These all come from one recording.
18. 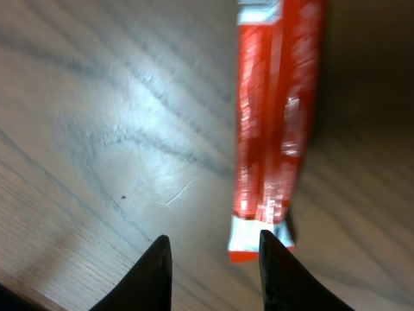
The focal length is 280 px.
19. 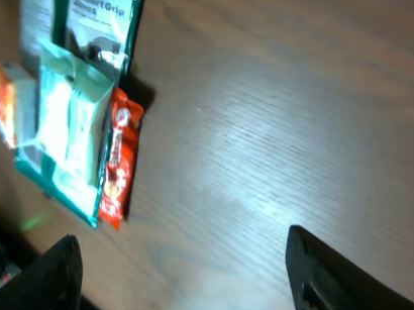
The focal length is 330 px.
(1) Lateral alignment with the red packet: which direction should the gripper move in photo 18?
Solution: Right
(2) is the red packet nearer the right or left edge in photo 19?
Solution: Left
